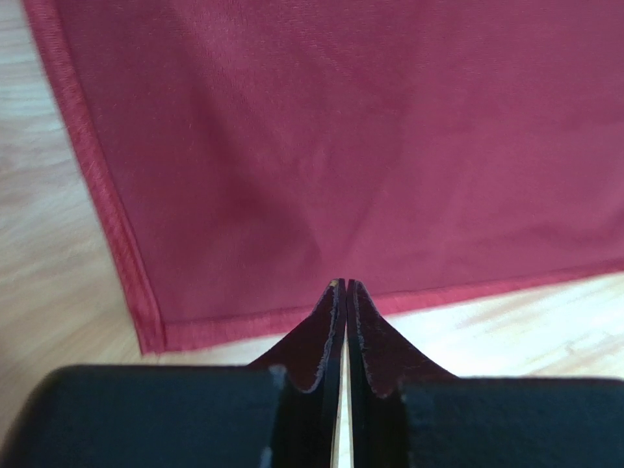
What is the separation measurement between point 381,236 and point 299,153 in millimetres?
51

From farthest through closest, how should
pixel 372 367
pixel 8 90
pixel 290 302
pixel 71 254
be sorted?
pixel 290 302, pixel 71 254, pixel 8 90, pixel 372 367

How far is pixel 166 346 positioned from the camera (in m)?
0.18

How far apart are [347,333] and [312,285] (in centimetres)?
8.7

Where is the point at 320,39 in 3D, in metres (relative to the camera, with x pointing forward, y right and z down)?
(0.141, 0.003, -0.065)

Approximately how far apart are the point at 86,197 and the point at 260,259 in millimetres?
65

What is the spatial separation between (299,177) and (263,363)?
3.70 inches

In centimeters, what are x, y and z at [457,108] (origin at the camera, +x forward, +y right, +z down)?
(15.9, 5.6, -4.9)

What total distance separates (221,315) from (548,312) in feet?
0.56

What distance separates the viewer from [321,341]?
0.300 ft

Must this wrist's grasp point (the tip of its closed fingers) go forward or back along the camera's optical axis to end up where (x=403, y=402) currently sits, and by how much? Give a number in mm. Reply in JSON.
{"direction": "back", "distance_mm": 117}

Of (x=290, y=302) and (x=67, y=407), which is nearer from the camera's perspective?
(x=67, y=407)

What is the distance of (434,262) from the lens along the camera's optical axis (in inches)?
7.46

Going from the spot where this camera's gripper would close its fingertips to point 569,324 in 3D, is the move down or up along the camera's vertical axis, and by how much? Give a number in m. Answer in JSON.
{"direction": "down", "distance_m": 0.031}

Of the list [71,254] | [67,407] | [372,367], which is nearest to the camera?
[67,407]

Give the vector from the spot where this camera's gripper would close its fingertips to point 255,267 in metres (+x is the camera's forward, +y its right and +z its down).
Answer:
(0.026, -0.035, -0.007)

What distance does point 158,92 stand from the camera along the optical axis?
14.0 centimetres

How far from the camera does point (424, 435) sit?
3.0 cm

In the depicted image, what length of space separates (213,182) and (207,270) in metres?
0.04

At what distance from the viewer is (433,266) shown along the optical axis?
19.1cm

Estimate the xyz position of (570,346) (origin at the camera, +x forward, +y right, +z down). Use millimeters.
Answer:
(234, 152, 66)

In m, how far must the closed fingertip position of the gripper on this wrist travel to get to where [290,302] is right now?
0.04

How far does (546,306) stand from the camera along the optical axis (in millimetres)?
216

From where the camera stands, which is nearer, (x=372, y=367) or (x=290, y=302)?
(x=372, y=367)

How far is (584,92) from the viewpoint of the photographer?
16.6 centimetres

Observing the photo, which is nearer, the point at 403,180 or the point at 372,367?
the point at 372,367

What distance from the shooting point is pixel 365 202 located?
170mm
